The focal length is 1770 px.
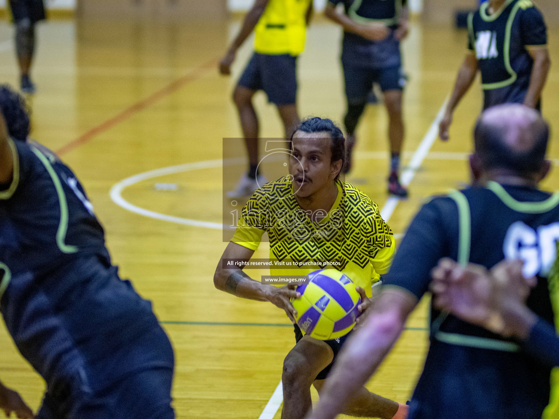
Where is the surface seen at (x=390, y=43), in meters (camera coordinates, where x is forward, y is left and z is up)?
(15.44, -0.97, 1.45)

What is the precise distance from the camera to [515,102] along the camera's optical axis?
40.8 ft

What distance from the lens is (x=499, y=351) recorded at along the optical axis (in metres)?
4.27

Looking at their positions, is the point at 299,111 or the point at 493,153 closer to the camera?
the point at 493,153

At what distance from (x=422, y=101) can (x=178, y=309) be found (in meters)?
14.7

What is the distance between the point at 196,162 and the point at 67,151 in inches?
61.1

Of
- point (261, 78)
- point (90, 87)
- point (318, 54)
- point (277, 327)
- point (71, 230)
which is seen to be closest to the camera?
point (71, 230)

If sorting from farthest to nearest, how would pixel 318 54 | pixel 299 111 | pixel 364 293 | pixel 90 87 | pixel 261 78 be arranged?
pixel 318 54
pixel 90 87
pixel 299 111
pixel 261 78
pixel 364 293

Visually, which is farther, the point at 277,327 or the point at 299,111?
the point at 299,111

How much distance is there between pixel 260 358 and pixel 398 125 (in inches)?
255

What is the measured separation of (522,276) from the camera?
3835 mm

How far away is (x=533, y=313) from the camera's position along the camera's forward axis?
4.26m

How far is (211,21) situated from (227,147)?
84.9 feet

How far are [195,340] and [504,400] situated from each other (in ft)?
18.8

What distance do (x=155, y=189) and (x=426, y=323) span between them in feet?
20.5

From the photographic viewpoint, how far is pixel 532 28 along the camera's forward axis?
12.2m

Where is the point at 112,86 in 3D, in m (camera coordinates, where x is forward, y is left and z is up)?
(27.45, 2.60, 1.90)

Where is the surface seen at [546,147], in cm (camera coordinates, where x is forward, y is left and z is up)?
(440, -66, 15)

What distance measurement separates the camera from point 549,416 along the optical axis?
4287 millimetres

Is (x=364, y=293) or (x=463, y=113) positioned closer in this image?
(x=364, y=293)

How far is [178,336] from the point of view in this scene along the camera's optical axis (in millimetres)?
10024

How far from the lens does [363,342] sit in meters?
3.96

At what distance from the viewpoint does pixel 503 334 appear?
4.01 meters
